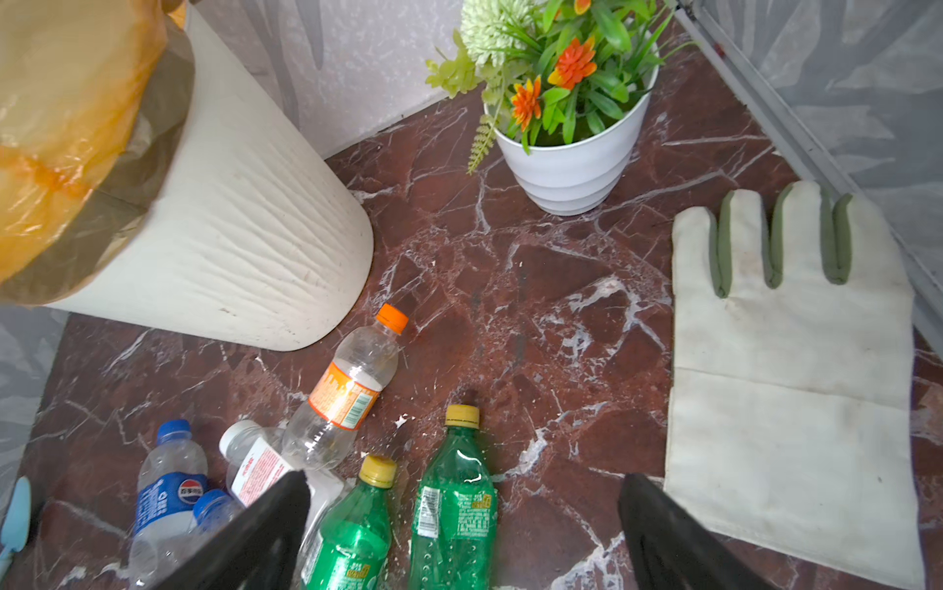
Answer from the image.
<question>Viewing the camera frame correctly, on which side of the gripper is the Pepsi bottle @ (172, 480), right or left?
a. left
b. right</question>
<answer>a.</answer>
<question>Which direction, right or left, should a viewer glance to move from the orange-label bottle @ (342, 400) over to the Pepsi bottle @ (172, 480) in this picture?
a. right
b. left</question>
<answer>b.</answer>
